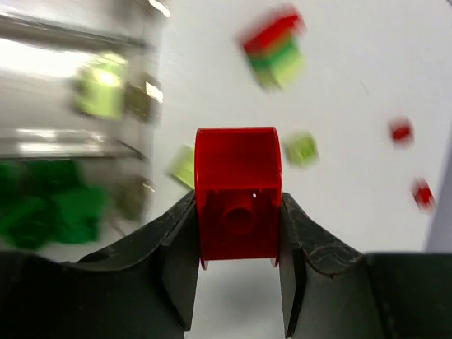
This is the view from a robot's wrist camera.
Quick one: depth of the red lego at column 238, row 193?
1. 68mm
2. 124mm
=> 2
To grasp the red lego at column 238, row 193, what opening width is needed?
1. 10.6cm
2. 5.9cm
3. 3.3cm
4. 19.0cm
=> 3
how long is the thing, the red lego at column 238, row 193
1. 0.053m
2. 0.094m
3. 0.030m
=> 1
